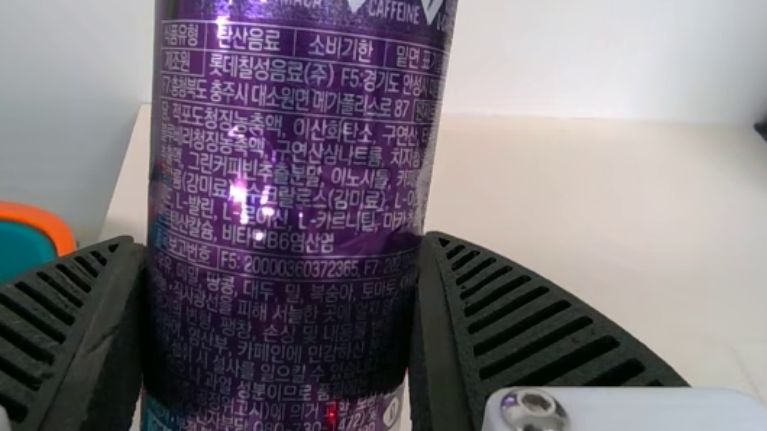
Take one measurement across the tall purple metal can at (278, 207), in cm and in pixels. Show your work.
Actual size ≈ 5.0 cm
Endpoints: (150, 203), (424, 212)
Size in the image = √((424 - 150)² + (212 - 203)²) = 274 px
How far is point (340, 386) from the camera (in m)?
0.10
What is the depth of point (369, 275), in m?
0.10
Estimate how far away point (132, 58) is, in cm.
39.8
